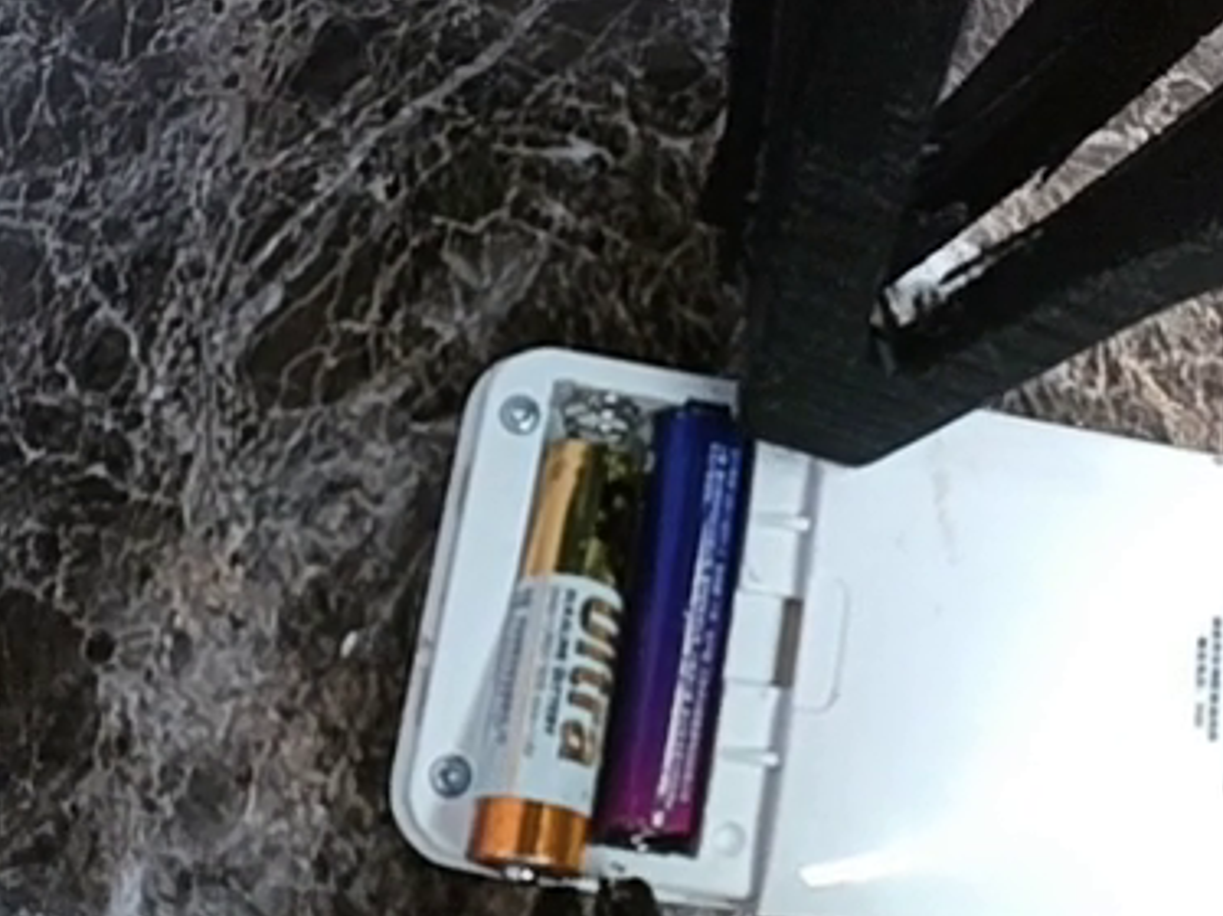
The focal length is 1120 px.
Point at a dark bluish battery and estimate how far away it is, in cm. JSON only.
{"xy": [658, 750], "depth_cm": 10.0}
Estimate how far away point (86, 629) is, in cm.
11.2
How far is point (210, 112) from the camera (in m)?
0.135
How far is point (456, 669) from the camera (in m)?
0.102
